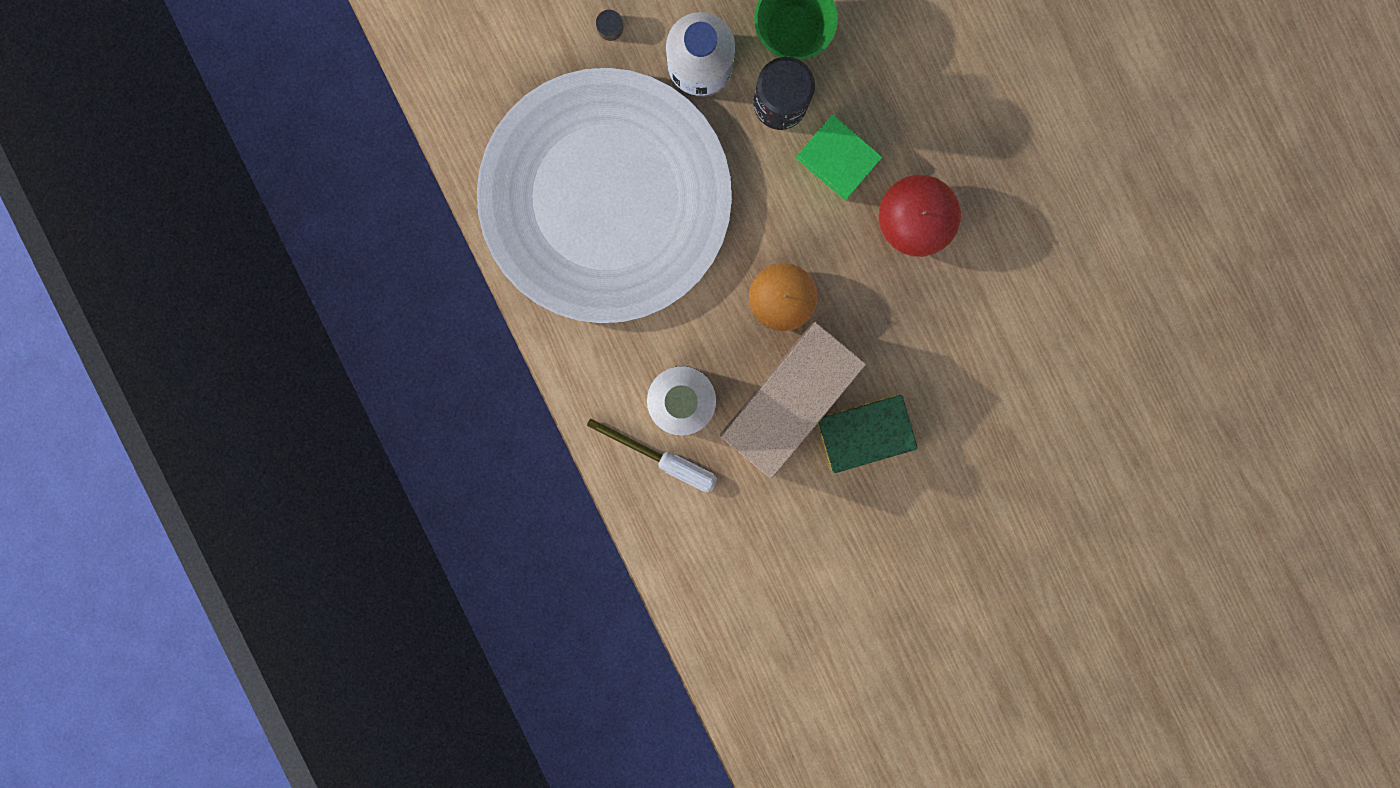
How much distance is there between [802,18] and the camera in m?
2.005

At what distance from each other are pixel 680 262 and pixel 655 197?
69mm

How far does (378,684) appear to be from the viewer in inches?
86.14

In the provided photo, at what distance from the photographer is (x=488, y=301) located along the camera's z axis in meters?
2.919

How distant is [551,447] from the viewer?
2922mm

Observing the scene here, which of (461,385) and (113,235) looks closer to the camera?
(113,235)

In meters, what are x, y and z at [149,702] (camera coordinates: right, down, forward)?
(-0.785, 0.440, 2.928)

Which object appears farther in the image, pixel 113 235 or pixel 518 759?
pixel 518 759

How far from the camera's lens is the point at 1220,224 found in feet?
6.602

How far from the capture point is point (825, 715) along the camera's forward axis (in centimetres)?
202.0

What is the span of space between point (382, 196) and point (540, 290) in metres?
0.986

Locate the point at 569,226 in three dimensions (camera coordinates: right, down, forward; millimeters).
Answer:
(-128, -164, 2008)

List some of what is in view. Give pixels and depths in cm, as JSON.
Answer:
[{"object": "cylinder", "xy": [609, 25], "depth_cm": 197.9}, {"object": "block", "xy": [838, 157], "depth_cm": 197.5}]

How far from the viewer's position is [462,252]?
2917 millimetres

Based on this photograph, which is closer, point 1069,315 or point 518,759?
point 1069,315

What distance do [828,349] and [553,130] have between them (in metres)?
0.348

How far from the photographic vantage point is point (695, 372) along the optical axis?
1.891 meters

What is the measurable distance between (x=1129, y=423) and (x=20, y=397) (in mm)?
1658
